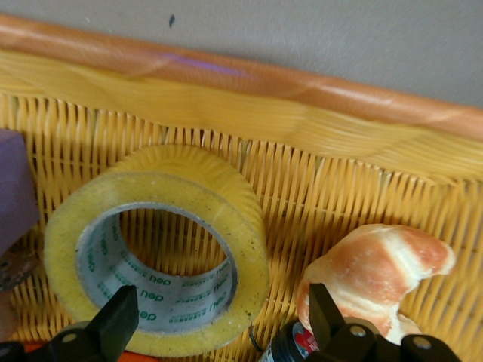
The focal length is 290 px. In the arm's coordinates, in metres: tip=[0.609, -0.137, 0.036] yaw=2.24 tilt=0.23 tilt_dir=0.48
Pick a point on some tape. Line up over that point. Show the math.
Tape: pixel (192, 314)
Spot straight below the gripper: (224, 288)
Offset right in the image ≈ -0.019 m
Offset up in the image ≈ -0.019 m
Image right, in the arm's axes = (cos(yaw), sin(yaw)) = (cos(2.24), sin(2.24)) = (-0.620, 0.784)
Image up, in the arm's axes = (-sin(yaw), cos(yaw)) = (-0.784, -0.620)
Move = offset right × image right + offset up × image up = -0.019 × (-0.620, 0.784) + (-0.019) × (-0.784, -0.620) = (0.027, -0.003) m
New position = tip + move = (0.609, -0.137) + (0.027, -0.003) = (0.636, -0.140) m
Distance to move = √(0.027² + (-0.003)²) = 0.027 m
Lined up before moving (within 0.02 m)? 0.027 ≥ 0.02, so no
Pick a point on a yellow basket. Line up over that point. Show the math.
Yellow basket: pixel (336, 154)
Spot straight below the gripper: (224, 288)
Offset right in the image ≈ 0.062 m
Offset up in the image ≈ 0.071 m
Image right, in the arm's axes = (cos(yaw), sin(yaw)) = (cos(2.24), sin(2.24)) = (-0.620, 0.784)
Image up, in the arm's axes = (-sin(yaw), cos(yaw)) = (-0.784, -0.620)
Move = offset right × image right + offset up × image up = 0.062 × (-0.620, 0.784) + 0.071 × (-0.784, -0.620) = (-0.094, 0.005) m
New position = tip + move = (0.609, -0.137) + (-0.094, 0.005) = (0.515, -0.132) m
Distance to move = √((-0.094)² + 0.005²) = 0.094 m
Lined up before moving (within 0.02 m)? 0.094 ≥ 0.02, so no
